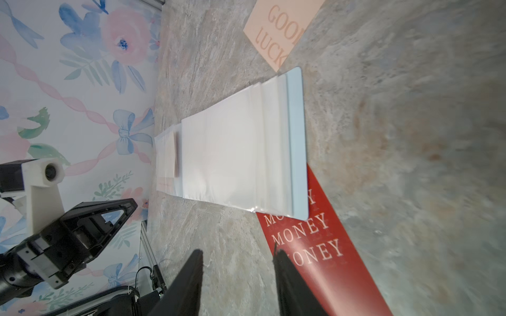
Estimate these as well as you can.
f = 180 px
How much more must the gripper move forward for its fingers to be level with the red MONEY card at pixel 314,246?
5.5 centimeters ahead.
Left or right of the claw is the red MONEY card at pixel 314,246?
right
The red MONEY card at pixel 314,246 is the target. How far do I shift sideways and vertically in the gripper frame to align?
Move the gripper 6.9 centimeters to the right and 5.9 centimeters down.
